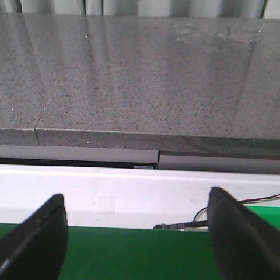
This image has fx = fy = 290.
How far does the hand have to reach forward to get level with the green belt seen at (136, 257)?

18.3 cm

